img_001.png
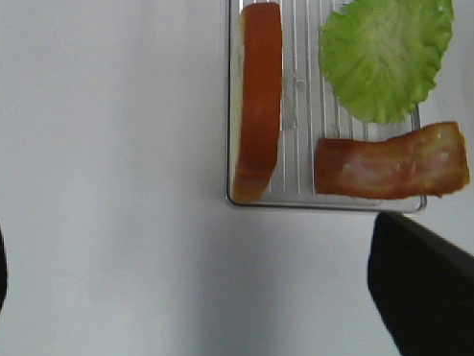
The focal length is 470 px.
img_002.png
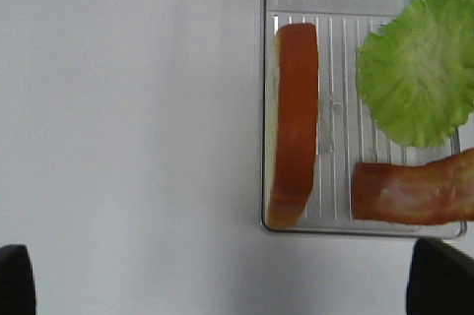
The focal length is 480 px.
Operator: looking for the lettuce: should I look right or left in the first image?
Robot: right
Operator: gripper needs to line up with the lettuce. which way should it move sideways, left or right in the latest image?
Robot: right
